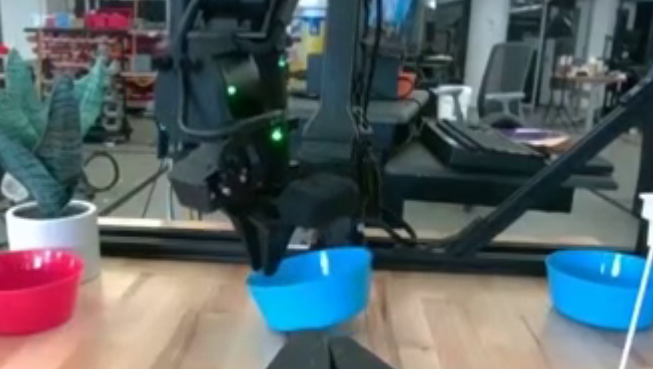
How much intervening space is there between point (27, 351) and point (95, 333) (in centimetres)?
4.9

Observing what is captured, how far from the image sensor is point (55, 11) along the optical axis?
380.4 cm

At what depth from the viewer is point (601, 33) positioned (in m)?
3.36

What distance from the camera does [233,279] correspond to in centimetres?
55.6

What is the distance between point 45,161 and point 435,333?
389 mm

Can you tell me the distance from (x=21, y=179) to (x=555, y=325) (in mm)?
484

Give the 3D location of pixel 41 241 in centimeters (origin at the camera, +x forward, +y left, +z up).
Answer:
(55.5, 25.4, -5.0)

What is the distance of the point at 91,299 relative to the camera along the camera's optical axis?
1.684 ft

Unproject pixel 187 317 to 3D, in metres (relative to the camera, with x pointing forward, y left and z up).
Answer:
(0.489, 0.108, -0.103)

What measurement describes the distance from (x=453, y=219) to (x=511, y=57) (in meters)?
1.77

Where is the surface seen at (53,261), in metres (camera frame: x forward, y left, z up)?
(0.539, 0.236, -0.066)

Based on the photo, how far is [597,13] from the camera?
131.66 inches

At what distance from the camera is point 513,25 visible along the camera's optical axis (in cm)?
335.0

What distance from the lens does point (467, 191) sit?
76.5cm

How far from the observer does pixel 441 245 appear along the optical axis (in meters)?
0.62

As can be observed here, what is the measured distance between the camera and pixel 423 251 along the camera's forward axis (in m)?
0.61

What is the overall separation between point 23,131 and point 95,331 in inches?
8.98
